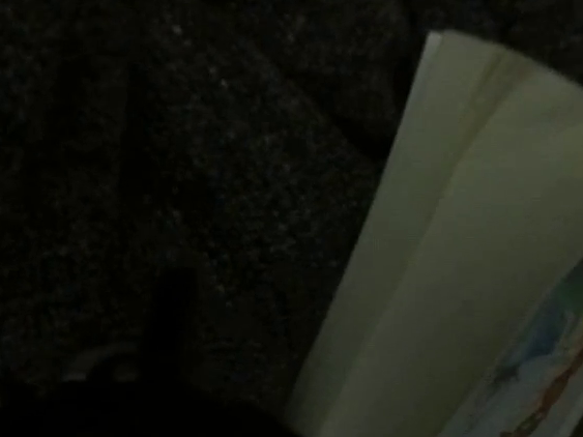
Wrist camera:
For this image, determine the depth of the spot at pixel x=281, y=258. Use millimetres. 223
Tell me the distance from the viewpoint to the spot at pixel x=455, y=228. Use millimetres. 224
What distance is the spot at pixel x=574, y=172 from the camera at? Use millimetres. 240
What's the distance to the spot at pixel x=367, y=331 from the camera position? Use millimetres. 228
